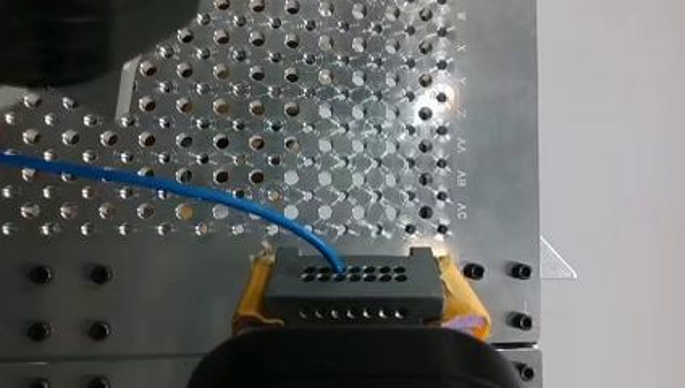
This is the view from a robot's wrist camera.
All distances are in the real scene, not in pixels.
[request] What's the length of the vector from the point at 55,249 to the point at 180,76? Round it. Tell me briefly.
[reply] That's roughly 12 cm.
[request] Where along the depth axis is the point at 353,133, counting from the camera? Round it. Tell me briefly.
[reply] It's 29 cm away.
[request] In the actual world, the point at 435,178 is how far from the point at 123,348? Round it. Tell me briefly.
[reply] I get 20 cm.
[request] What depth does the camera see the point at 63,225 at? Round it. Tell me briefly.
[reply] It's about 27 cm away.
